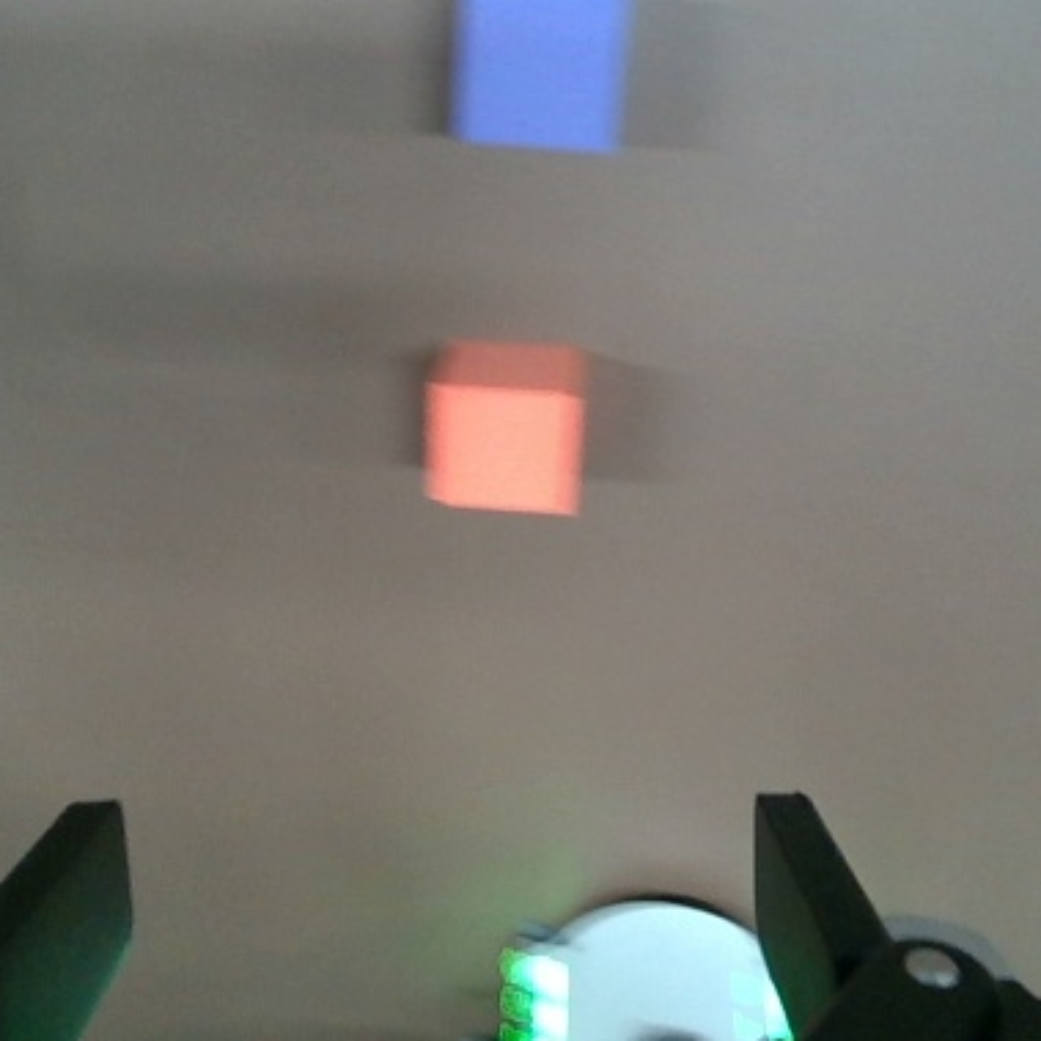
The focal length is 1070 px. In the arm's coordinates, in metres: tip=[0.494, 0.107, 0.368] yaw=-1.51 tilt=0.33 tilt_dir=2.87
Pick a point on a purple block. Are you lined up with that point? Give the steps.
Purple block: at (542, 67)
Spot straight below the gripper: (566, 230)
Error right in the image ~ -0.007 m
Error up in the image ~ 0.079 m
Image right, in the arm's axes = (cos(yaw), sin(yaw)) = (cos(-1.51), sin(-1.51)) = (0.061, -0.998)
Image up, in the arm's axes = (-sin(yaw), cos(yaw)) = (0.998, 0.061)
Move = error right * image right + error up * image up = -0.007 * (0.061, -0.998) + 0.079 * (0.998, 0.061) = (0.078, 0.012) m
Goal = tip + move = (0.494, 0.107) + (0.078, 0.012) = (0.572, 0.119) m
Distance to move = sqrt(0.078**2 + 0.012**2) = 0.079 m
Lined up (within 0.02 m)? 0.079 >= 0.02, so no
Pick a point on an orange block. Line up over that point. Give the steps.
Orange block: at (506, 429)
Spot straight below the gripper: (566, 230)
Error right in the image ~ -0.023 m
Error up in the image ~ -0.076 m
Image right, in the arm's axes = (cos(yaw), sin(yaw)) = (cos(-1.51), sin(-1.51)) = (0.061, -0.998)
Image up, in the arm's axes = (-sin(yaw), cos(yaw)) = (0.998, 0.061)
Move = error right * image right + error up * image up = -0.023 * (0.061, -0.998) + (-0.076) * (0.998, 0.061) = (-0.077, 0.018) m
Goal = tip + move = (0.494, 0.107) + (-0.077, 0.018) = (0.417, 0.125) m
Distance to move = sqrt((-0.077)**2 + 0.018**2) = 0.079 m
Lined up to begin with (within 0.02 m)? 0.079 >= 0.02, so no
